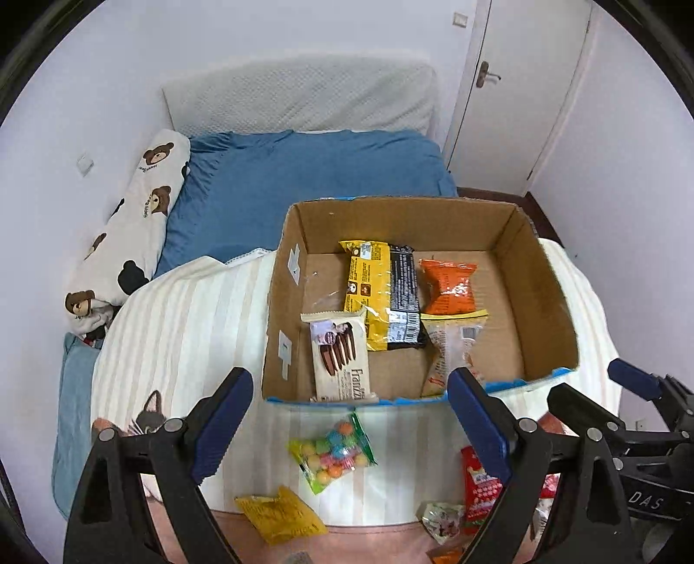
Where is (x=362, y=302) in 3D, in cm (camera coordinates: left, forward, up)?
(-1.2, 33.6, -1.2)

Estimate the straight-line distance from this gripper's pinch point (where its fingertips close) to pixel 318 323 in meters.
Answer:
0.174

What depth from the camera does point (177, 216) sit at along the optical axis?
901 mm

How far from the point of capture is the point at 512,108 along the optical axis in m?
1.201

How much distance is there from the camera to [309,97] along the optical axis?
3.700 ft

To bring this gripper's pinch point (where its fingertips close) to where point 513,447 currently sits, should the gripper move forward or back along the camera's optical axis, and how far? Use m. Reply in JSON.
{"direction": "back", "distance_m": 0.070}

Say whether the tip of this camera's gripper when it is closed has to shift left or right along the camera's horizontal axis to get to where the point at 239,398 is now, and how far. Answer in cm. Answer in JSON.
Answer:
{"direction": "left", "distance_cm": 4.4}

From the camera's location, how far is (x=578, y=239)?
139.1cm

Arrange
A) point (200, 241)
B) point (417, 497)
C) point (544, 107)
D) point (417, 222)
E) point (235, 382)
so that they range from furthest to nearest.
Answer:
1. point (544, 107)
2. point (200, 241)
3. point (417, 222)
4. point (417, 497)
5. point (235, 382)

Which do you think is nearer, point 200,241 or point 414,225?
point 414,225

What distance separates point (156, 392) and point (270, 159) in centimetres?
113.1

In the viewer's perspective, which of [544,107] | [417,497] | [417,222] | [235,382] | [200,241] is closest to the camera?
[235,382]

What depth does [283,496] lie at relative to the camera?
238 mm

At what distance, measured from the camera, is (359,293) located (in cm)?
34.2

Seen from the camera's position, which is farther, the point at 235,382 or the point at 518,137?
the point at 518,137

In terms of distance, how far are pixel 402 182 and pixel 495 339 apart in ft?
2.829

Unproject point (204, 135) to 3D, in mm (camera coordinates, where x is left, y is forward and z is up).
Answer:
(836, 1147, 893)

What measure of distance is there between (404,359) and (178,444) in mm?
301

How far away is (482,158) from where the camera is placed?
62.42 inches

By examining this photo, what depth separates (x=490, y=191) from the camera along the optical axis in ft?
6.050

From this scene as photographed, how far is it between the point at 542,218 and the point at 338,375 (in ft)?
7.398

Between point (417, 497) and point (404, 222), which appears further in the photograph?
point (404, 222)

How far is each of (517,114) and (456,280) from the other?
1762mm

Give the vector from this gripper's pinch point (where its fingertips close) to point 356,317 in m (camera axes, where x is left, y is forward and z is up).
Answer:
(-0.005, 0.170, 0.007)

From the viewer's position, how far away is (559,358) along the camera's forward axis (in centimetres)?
24.5

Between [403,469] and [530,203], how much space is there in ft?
7.652

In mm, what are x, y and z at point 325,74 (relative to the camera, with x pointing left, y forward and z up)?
(141, 1037, 1128)
